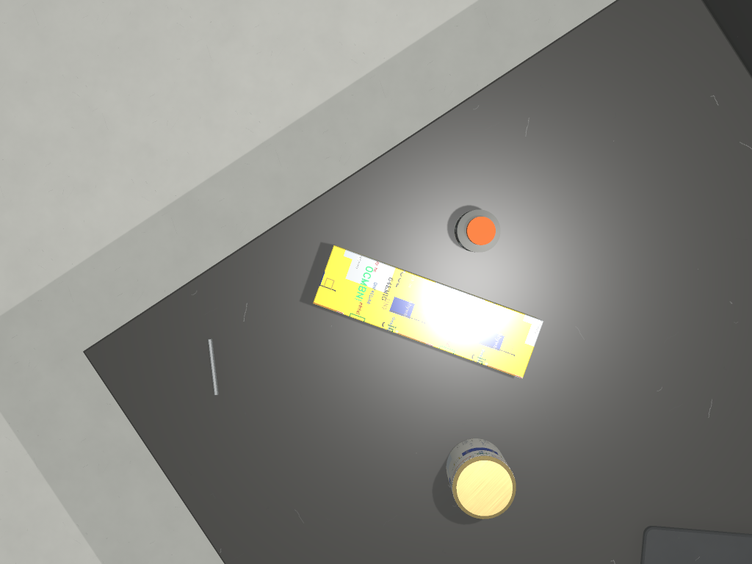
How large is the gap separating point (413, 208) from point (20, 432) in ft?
3.361

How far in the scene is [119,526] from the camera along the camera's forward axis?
2.148 metres

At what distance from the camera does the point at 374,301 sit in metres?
1.358

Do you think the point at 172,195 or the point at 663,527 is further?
the point at 172,195

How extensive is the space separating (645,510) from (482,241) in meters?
0.372

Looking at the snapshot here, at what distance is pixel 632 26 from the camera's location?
1.413 meters

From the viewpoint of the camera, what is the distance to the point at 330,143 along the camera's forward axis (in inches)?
83.68

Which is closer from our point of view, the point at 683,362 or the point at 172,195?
the point at 683,362

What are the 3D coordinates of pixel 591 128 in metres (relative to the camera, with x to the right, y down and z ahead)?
(0.241, -0.171, 1.417)

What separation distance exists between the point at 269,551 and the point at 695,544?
0.480 m

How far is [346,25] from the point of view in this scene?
211.9 cm

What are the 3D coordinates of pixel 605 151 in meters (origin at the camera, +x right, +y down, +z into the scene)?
(0.257, -0.146, 1.418)

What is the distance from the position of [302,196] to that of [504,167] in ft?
2.491

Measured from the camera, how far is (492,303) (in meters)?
1.358

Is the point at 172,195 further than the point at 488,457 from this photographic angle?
Yes

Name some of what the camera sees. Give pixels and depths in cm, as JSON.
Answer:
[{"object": "box", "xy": [428, 311], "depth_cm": 135.8}]

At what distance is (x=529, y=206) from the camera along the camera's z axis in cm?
142.0

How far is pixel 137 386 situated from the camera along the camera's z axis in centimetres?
142.7
